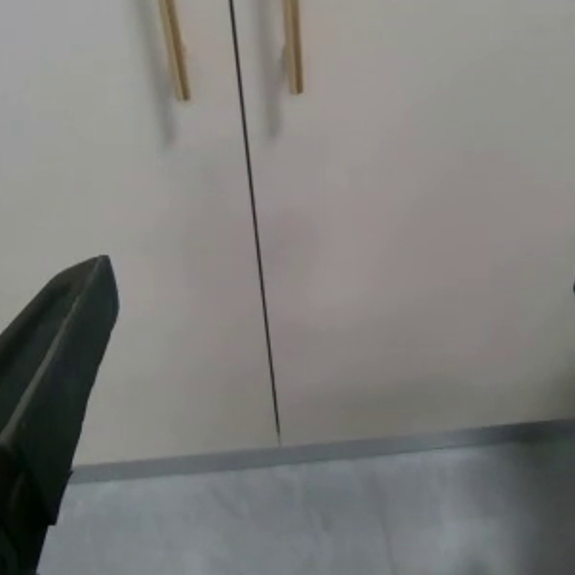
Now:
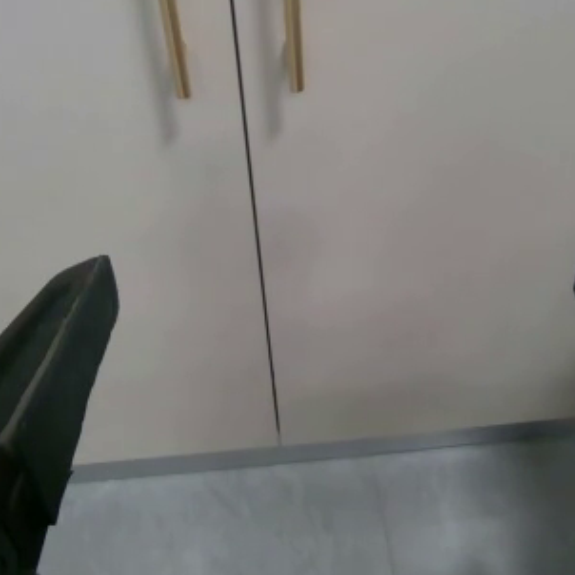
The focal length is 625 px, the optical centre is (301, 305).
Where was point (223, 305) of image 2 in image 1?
[223, 307]
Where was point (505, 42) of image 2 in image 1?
[504, 45]
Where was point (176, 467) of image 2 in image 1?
[176, 468]
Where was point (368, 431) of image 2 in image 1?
[368, 432]
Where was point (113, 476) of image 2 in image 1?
[114, 477]
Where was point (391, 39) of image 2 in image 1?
[390, 41]
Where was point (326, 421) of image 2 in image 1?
[326, 422]
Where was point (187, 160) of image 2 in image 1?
[187, 163]
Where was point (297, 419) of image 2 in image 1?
[298, 420]
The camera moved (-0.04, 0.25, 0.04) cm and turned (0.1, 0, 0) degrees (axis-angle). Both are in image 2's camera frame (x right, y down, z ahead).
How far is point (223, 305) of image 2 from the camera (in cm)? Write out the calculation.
Same point in image 1: (223, 307)
Lens distortion: small
With the camera's turn undone = (223, 307) rotated by (-0.1, 0, 0) degrees = (223, 308)
Disparity in y = 308 - 305 = 3 px, too small to triangulate
Depth by eye ~ 59.8 cm
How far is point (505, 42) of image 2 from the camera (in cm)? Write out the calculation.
Same point in image 1: (504, 45)
Lens distortion: small
With the camera's turn undone = (504, 45) rotated by (-0.1, 0, 0) degrees = (504, 46)
Disparity in y = 46 - 42 = 4 px, too small to triangulate
Depth by eye ~ 46.0 cm
